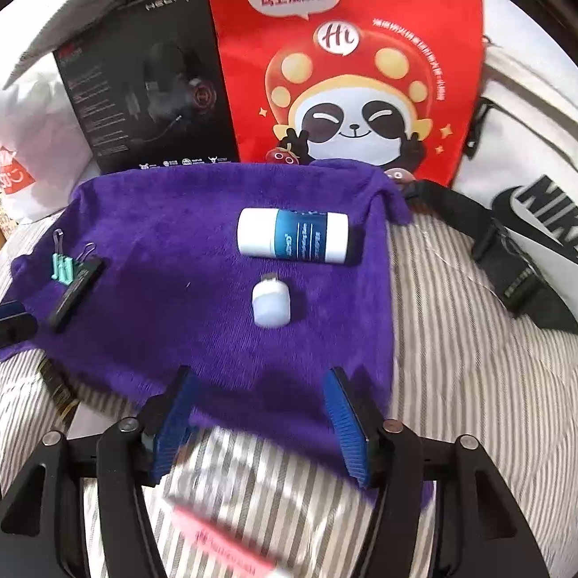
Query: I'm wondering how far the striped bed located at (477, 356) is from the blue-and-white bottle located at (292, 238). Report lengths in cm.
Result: ~15.6 cm
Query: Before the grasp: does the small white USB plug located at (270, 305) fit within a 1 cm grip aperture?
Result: no
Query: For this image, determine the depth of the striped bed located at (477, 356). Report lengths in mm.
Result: ~145 mm
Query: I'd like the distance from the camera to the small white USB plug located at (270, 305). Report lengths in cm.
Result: ~15.9 cm
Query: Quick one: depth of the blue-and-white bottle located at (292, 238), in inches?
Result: ~6.9 in
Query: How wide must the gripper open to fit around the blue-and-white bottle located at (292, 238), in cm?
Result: ~3.4 cm
